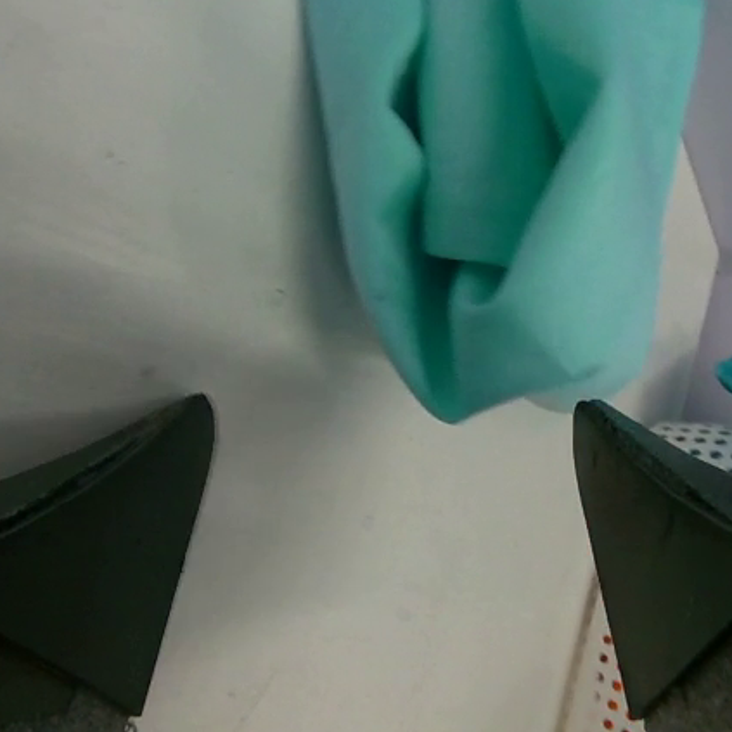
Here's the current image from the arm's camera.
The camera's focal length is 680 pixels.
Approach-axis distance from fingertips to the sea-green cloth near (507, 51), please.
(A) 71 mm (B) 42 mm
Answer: A
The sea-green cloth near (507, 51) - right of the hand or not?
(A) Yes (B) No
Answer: A
